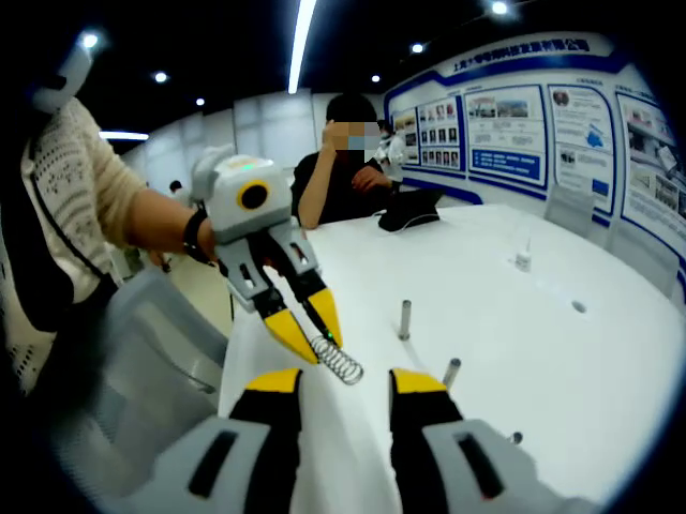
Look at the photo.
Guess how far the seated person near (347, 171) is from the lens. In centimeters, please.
74.0 cm.

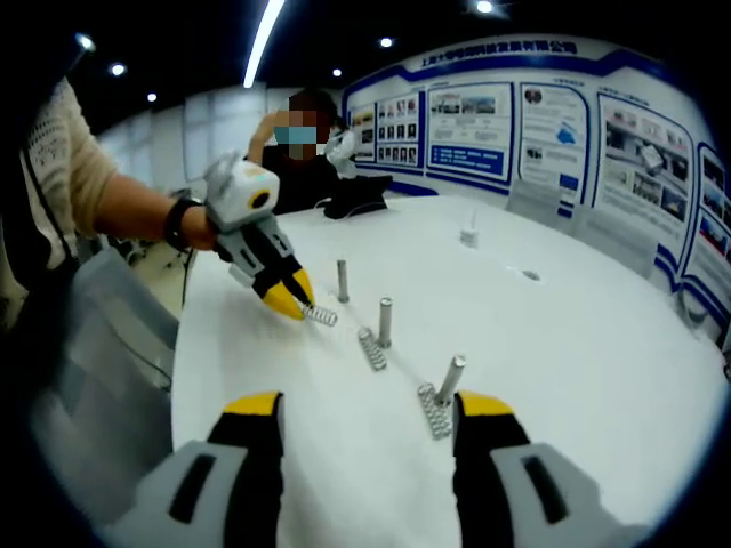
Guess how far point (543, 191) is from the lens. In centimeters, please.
141.4 cm.

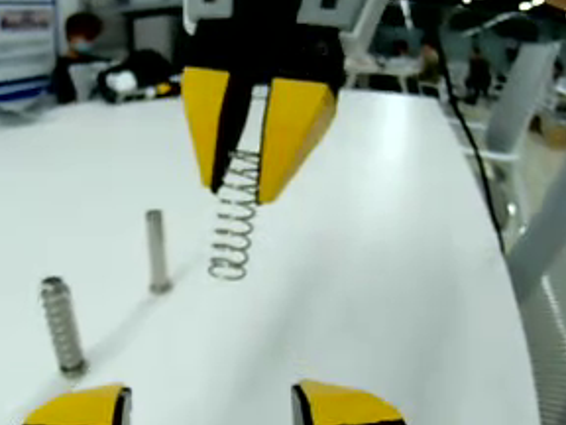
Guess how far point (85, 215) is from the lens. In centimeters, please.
38.4 cm.

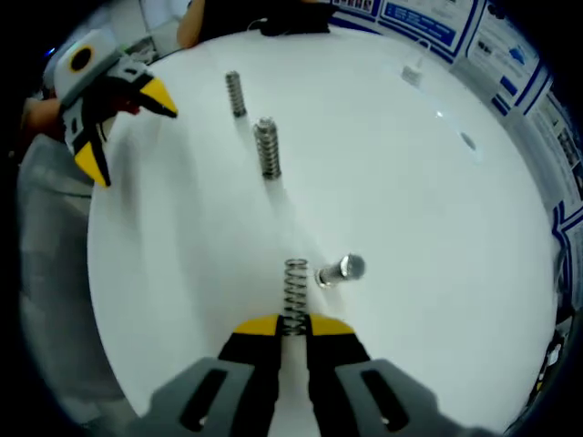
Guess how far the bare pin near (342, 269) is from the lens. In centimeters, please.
7.7 cm.

